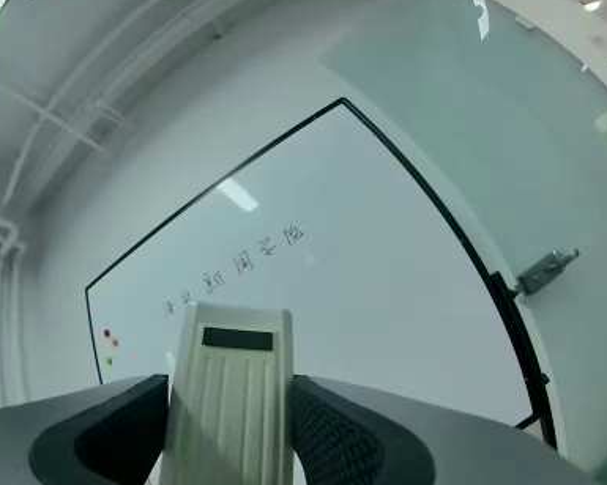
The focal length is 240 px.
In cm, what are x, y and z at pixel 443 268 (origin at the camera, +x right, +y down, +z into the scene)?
(29.4, 5.0, 48.9)

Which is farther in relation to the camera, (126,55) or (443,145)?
(126,55)

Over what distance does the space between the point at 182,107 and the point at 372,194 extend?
1560 mm

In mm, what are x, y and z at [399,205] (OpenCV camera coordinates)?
(218, -83, 545)

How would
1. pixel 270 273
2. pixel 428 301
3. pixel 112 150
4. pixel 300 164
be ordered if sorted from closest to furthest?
1. pixel 428 301
2. pixel 270 273
3. pixel 300 164
4. pixel 112 150

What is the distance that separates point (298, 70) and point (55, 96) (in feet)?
6.028

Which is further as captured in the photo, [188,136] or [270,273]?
[188,136]

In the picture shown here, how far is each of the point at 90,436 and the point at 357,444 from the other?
7.1 cm

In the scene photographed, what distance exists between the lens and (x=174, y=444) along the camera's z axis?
0.062 meters

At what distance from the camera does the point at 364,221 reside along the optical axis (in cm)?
55.2

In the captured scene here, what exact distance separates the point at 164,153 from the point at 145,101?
0.831 meters

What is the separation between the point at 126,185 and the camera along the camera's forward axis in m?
1.328

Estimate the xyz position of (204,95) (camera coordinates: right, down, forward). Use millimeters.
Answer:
(-624, -1036, 1405)

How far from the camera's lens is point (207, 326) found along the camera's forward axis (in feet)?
0.301

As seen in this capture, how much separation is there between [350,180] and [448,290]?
32.4 centimetres

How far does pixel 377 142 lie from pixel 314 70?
0.974 metres

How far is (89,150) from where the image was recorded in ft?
5.320

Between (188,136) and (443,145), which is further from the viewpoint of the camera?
(188,136)

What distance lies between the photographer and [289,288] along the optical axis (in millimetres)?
545

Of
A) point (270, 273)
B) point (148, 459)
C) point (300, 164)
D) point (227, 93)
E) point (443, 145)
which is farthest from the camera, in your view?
point (227, 93)

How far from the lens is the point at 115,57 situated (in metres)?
1.212

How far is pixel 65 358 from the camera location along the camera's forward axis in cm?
102.2

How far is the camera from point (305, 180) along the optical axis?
0.614 metres
